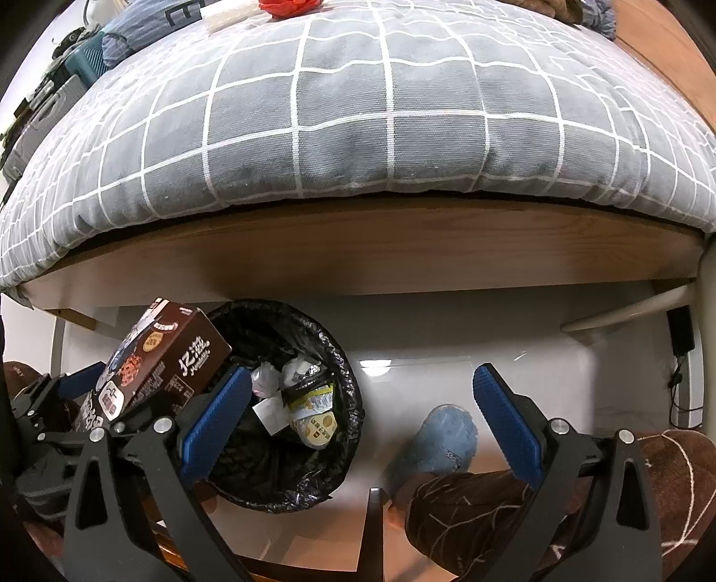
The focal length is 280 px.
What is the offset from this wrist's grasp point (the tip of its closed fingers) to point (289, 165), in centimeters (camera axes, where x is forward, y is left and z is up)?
(-0.6, 3.9, 9.9)

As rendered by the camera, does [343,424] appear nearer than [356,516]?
Yes

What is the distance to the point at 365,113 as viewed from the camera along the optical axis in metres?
0.111

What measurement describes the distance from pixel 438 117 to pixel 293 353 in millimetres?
481

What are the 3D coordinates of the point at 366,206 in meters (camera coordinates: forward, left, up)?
(0.178, -0.001, 0.057)

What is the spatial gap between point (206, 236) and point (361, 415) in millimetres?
239

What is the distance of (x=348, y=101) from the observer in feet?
0.358

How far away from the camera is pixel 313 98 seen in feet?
0.358

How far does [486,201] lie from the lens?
0.173m

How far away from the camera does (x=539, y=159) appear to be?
11.3 centimetres

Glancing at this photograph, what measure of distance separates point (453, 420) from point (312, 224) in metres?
0.440

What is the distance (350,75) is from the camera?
10.7 cm

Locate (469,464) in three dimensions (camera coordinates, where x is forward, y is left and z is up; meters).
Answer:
(0.436, -0.205, -0.339)

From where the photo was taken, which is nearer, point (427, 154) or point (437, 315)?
point (427, 154)

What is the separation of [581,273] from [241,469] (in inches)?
21.82

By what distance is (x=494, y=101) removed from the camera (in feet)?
0.342

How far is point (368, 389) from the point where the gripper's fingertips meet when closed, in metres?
0.425

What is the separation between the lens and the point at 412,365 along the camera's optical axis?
53.6cm

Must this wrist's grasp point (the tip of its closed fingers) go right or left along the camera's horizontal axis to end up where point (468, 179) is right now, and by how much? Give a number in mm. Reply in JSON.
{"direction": "right", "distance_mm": 54}

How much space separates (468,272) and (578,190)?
6.36 inches

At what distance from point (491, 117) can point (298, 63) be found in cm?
10.5

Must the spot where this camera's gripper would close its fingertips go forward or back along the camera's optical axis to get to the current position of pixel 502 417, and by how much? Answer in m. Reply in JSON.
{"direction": "back", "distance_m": 0.048}

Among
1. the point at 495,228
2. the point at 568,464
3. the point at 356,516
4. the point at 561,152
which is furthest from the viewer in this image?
the point at 356,516

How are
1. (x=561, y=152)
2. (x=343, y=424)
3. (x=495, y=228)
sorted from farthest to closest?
1. (x=343, y=424)
2. (x=495, y=228)
3. (x=561, y=152)

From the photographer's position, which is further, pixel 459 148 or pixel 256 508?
pixel 256 508

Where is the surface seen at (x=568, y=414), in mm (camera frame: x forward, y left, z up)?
(478, -486, -293)

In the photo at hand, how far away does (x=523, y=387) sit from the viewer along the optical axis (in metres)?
0.508
